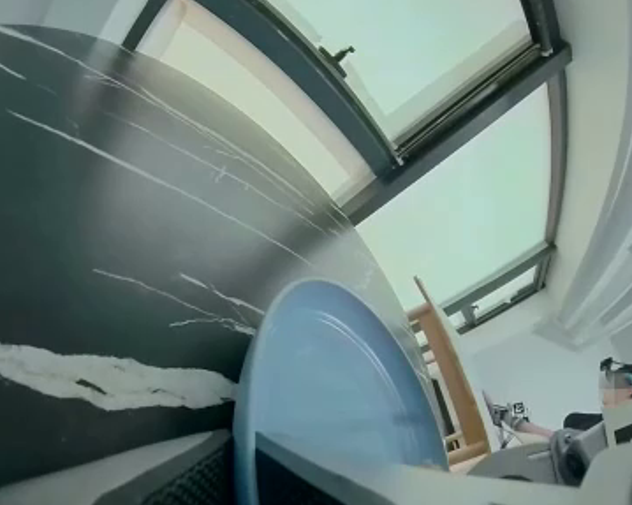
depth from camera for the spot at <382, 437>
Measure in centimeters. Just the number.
18.7
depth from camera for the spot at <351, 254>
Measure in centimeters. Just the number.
47.4
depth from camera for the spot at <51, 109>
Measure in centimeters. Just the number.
11.8
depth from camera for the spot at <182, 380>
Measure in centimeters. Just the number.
9.3
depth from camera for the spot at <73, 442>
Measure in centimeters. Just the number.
4.5
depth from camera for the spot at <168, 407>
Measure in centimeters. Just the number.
8.0
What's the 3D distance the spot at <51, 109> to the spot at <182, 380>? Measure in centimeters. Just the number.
20.1
